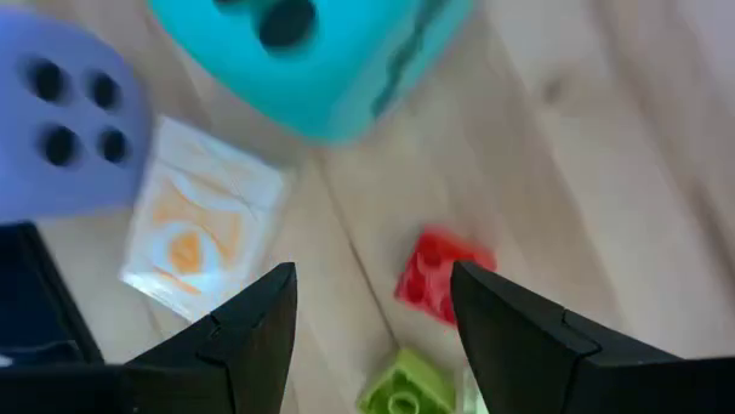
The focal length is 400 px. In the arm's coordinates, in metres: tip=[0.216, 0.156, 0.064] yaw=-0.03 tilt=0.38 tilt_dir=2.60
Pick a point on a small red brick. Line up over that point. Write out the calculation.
Small red brick: at (437, 273)
Spot straight below the gripper: (418, 236)
Gap right in the picture ~ 0.010 m
Gap up in the picture ~ -0.012 m
Picture right, in the arm's axes = (cos(yaw), sin(yaw)) = (cos(-0.03), sin(-0.03)) = (1.000, -0.030)
Picture up, in the arm's axes = (-sin(yaw), cos(yaw)) = (0.030, 1.000)
Move = gap right * picture right + gap up * picture up = 0.010 * (1.000, -0.030) + (-0.012) * (0.030, 1.000) = (0.010, -0.012) m
Goal = tip + move = (0.216, 0.156) + (0.010, -0.012) = (0.226, 0.144) m
Length of the move = sqrt(0.010**2 + (-0.012)**2) = 0.016 m
Lined up before moving (within 0.02 m)? 0.016 < 0.02, so yes
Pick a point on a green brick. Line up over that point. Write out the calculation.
Green brick: at (408, 395)
Spot straight below the gripper: (418, 236)
Gap right in the picture ~ 0.001 m
Gap up in the picture ~ -0.066 m
Picture right, in the arm's axes = (cos(yaw), sin(yaw)) = (cos(-0.03), sin(-0.03)) = (1.000, -0.030)
Picture up, in the arm's axes = (-sin(yaw), cos(yaw)) = (0.030, 1.000)
Move = gap right * picture right + gap up * picture up = 0.001 * (1.000, -0.030) + (-0.066) * (0.030, 1.000) = (-0.001, -0.066) m
Goal = tip + move = (0.216, 0.156) + (-0.001, -0.066) = (0.215, 0.090) m
Length of the move = sqrt((-0.001)**2 + (-0.066)**2) = 0.066 m
Lined up before moving (within 0.02 m)? 0.066 >= 0.02, so no
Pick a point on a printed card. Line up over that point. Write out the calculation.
Printed card: at (201, 225)
Spot straight below the gripper: (418, 236)
Gap right in the picture ~ -0.099 m
Gap up in the picture ~ 0.000 m
Picture right, in the arm's axes = (cos(yaw), sin(yaw)) = (cos(-0.03), sin(-0.03)) = (1.000, -0.030)
Picture up, in the arm's axes = (-sin(yaw), cos(yaw)) = (0.030, 1.000)
Move = gap right * picture right + gap up * picture up = -0.099 * (1.000, -0.030) + 0.000 * (0.030, 1.000) = (-0.099, 0.003) m
Goal = tip + move = (0.216, 0.156) + (-0.099, 0.003) = (0.117, 0.159) m
Length of the move = sqrt((-0.099)**2 + 0.003**2) = 0.099 m
Lined up before moving (within 0.02 m)? 0.099 >= 0.02, so no
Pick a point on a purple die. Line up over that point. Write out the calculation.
Purple die: at (43, 115)
Spot straight below the gripper: (418, 236)
Gap right in the picture ~ -0.137 m
Gap up in the picture ~ 0.049 m
Picture right, in the arm's axes = (cos(yaw), sin(yaw)) = (cos(-0.03), sin(-0.03)) = (1.000, -0.030)
Picture up, in the arm's axes = (-sin(yaw), cos(yaw)) = (0.030, 1.000)
Move = gap right * picture right + gap up * picture up = -0.137 * (1.000, -0.030) + 0.049 * (0.030, 1.000) = (-0.136, 0.053) m
Goal = tip + move = (0.216, 0.156) + (-0.136, 0.053) = (0.080, 0.209) m
Length of the move = sqrt((-0.136)**2 + 0.053**2) = 0.146 m
Lined up before moving (within 0.02 m)? 0.146 >= 0.02, so no
